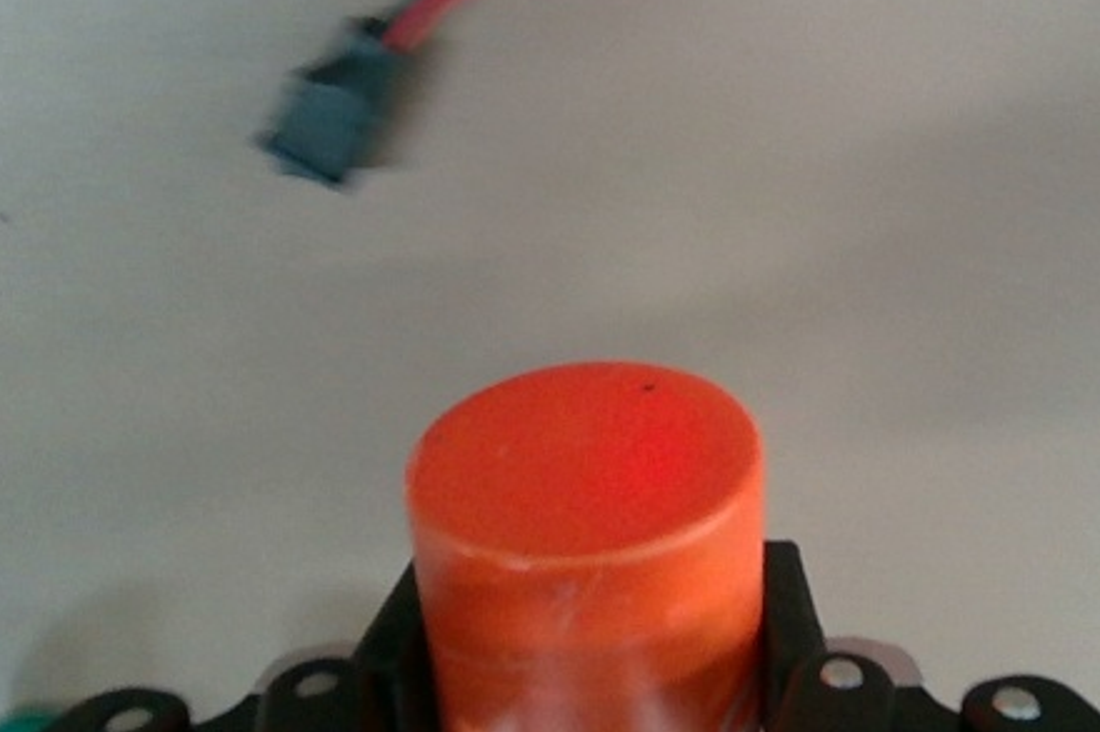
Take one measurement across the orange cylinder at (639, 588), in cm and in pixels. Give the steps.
Physical size ≈ 4.2 cm
Endpoints: (418, 588), (761, 588)
Size in the image = 761 - 418 = 343 px
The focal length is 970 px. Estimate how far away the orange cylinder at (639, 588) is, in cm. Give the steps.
Distance = focal length · physical size / size in the image = 970 · 4.2 / 343 = 11.9 cm
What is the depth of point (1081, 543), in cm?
26.9
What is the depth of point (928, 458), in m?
0.257
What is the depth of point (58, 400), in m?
0.256
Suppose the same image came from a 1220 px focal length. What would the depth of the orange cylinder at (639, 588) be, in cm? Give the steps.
Distance = focal length · physical size / size in the image = 1220 · 4.2 / 343 = 14.9 cm
